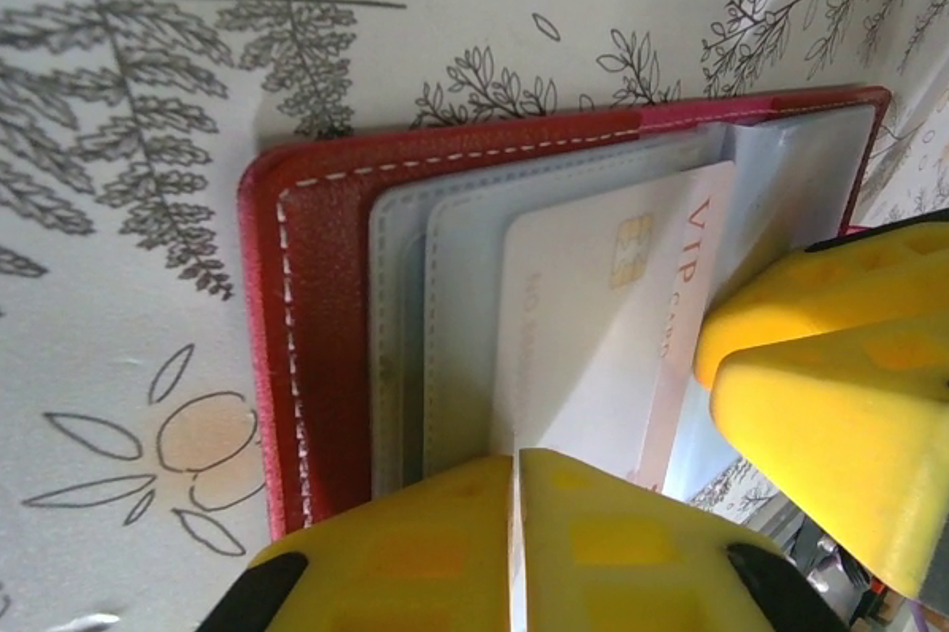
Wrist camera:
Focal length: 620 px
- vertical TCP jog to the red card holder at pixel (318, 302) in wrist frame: 39 millimetres up
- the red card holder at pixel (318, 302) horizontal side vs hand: left
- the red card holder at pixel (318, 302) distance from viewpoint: 66 millimetres
